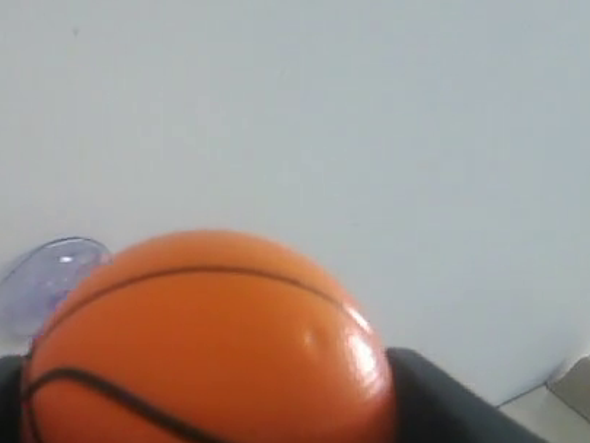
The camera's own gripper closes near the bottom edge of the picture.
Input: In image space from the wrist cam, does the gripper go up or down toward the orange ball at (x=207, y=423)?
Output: Up.
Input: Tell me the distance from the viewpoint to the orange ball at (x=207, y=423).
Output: 95 mm.
